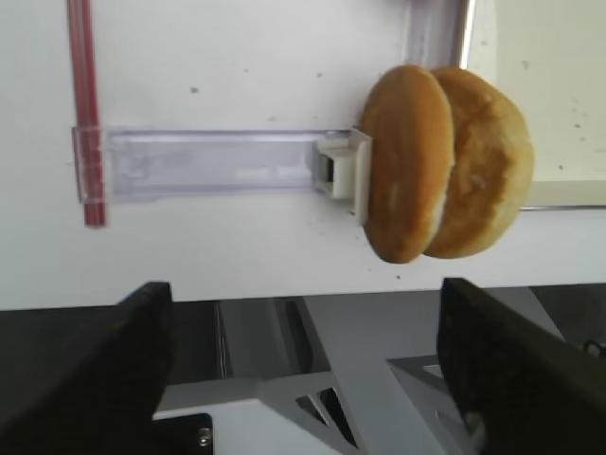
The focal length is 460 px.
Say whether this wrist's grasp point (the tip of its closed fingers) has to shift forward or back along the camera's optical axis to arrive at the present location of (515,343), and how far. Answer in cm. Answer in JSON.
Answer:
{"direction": "back", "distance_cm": 3.7}

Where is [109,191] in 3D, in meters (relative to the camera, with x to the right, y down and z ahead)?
(-0.102, -0.008, 0.245)

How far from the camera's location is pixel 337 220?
270 millimetres

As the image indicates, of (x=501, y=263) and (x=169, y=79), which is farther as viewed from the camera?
(x=501, y=263)

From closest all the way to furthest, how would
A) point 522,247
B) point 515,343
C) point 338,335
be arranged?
point 515,343, point 522,247, point 338,335

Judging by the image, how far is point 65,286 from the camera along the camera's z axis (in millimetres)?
256

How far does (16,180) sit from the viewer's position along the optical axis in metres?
0.24

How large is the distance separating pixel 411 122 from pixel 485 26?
11.1 centimetres

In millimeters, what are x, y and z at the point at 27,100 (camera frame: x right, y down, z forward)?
(-134, -51, 227)

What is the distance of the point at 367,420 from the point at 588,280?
10.29 inches

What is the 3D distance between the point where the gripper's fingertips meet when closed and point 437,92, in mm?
102

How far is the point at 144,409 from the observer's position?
0.337ft

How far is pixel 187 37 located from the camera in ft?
0.76

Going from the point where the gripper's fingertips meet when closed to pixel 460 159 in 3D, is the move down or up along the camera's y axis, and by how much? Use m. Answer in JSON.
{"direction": "up", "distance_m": 0.048}

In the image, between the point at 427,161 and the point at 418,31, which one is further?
the point at 418,31

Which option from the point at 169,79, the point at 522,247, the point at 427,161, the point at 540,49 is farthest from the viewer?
the point at 522,247

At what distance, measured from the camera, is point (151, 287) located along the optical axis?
0.11 m

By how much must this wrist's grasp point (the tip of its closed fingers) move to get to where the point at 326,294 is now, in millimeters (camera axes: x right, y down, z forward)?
(12, 26, 162)

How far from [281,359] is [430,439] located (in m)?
0.25

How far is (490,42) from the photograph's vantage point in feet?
0.82

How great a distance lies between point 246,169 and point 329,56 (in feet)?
0.24

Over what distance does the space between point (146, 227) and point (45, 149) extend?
62 millimetres

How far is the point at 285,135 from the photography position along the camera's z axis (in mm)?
251

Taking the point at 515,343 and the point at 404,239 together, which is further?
the point at 404,239

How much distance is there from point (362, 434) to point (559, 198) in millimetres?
311

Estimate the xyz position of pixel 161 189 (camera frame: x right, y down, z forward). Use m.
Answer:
(-0.076, -0.009, 0.249)

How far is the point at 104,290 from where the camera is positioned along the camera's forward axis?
0.26 m
